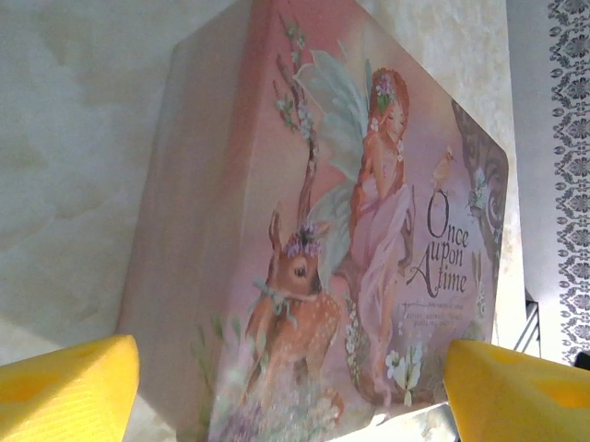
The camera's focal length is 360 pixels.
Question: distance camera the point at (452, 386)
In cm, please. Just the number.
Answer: 9.1

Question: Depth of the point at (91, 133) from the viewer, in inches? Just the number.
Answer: 6.2

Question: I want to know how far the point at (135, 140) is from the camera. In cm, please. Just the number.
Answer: 17.1

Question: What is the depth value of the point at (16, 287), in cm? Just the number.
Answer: 14.1

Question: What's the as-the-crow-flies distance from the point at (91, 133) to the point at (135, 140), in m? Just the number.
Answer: 0.019

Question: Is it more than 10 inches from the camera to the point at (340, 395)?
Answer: No.

